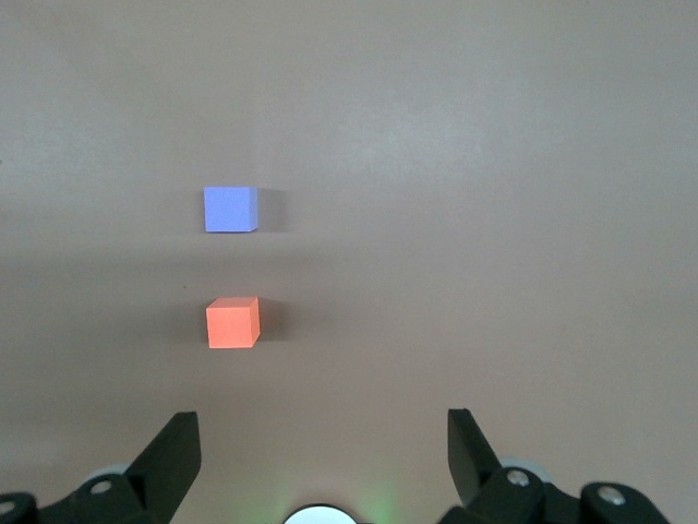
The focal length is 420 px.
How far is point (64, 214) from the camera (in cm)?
62.1
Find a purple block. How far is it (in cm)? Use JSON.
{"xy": [228, 211], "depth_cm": 56.6}
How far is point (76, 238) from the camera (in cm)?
62.8
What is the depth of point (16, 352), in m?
0.659
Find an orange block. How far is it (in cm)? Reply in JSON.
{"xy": [232, 324], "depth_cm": 59.5}
